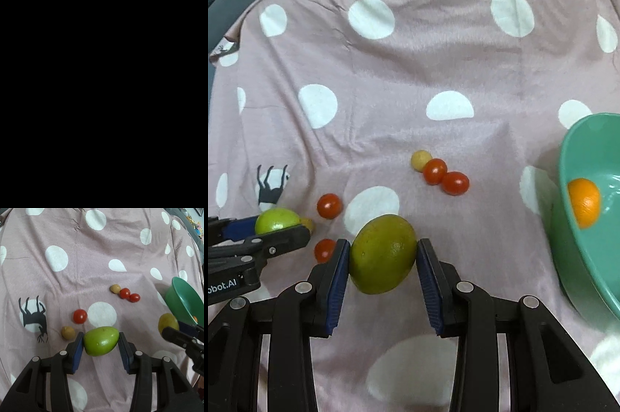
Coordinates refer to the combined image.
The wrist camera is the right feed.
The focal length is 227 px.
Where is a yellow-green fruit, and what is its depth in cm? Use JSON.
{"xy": [384, 257], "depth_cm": 10.9}
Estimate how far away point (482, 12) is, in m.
0.214
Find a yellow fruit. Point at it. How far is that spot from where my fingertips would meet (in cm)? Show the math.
Where the fingertips would meet: pixel (385, 248), depth ≈ 12.9 cm
Yellow fruit: pixel (420, 159), depth ≈ 26.1 cm
Forward = object depth - fingertip depth = 26.1 - 12.9 = 13.2 cm
Right of the fingertips ≈ 4.2 cm
Down from the fingertips ≈ -6.7 cm
Total distance = √(forward² + right² + down²) = √(13.2² + 4.2² + (-6.7)²) = 15.4 cm
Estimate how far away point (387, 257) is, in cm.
10.9
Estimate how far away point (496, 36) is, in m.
0.232
